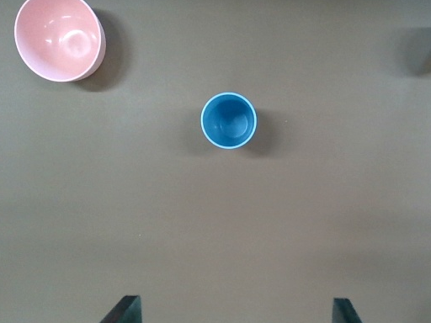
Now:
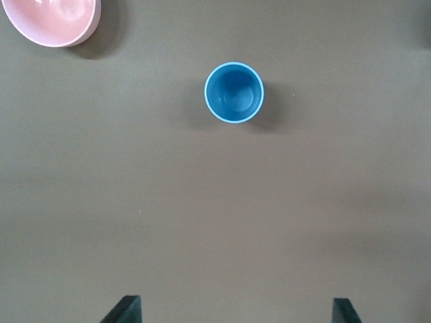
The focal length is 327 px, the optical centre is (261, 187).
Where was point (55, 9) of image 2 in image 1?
[63, 48]
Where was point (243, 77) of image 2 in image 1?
[237, 106]
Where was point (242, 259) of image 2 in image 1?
[240, 281]
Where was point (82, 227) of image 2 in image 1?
[84, 251]
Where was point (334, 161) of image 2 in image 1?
[327, 183]
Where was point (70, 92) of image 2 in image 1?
[75, 123]
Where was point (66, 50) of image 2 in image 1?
[72, 83]
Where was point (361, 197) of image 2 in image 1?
[354, 217]
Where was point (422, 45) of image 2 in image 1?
[405, 72]
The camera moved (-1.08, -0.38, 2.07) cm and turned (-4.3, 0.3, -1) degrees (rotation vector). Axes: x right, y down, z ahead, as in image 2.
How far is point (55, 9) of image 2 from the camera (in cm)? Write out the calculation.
Match in image 1: (63, 48)
Lens distortion: small
Corrected for the turn = (63, 48) rotated by (4.3, -0.3, 1) degrees = (56, 14)
Parallax in y = 14 - 9 = 5 px, too small to triangulate
Depth by eye: about 50.0 cm
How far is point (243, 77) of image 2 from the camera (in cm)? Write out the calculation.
Match in image 1: (237, 106)
Lens distortion: small
Corrected for the turn = (237, 106) rotated by (4.3, -0.3, 1) degrees = (236, 79)
Parallax in x = 236 - 243 = -7 px, too small to triangulate
Depth by eye: about 48.9 cm
